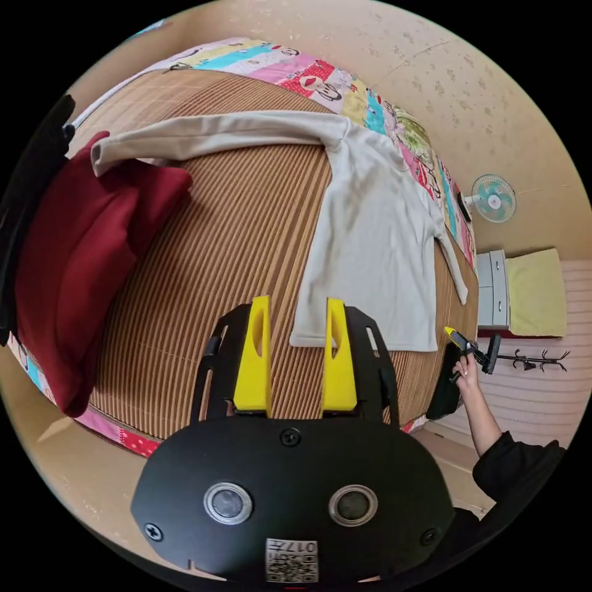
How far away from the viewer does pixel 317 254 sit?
0.313 metres

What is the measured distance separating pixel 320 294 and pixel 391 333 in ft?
0.794

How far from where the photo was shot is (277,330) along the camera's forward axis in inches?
10.81

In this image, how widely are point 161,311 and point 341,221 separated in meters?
0.373

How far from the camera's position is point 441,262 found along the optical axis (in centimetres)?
58.7

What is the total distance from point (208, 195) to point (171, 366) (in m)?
0.275

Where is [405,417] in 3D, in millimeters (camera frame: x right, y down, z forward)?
(362, 396, 449)

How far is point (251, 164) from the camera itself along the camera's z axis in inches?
10.19

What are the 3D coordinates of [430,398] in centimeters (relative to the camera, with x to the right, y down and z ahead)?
(56.2, 41.1, 54.7)

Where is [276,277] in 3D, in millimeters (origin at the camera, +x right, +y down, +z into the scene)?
(-38, -40, 279)

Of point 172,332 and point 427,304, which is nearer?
point 172,332

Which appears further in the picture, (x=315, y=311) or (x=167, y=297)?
(x=315, y=311)

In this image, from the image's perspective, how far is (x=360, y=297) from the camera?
355 mm

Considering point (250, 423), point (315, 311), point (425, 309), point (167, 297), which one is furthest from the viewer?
point (425, 309)

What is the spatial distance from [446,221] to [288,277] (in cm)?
100.8

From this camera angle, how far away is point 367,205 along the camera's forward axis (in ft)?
1.261

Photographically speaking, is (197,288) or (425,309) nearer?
(197,288)

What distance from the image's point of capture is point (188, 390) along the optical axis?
209 mm

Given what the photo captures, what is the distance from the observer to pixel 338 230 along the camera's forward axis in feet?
1.108

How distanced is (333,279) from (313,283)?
4.7cm

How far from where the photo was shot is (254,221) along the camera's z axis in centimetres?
26.4

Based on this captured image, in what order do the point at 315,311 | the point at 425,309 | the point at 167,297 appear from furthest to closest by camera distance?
the point at 425,309 → the point at 315,311 → the point at 167,297

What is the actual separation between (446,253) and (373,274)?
0.598m
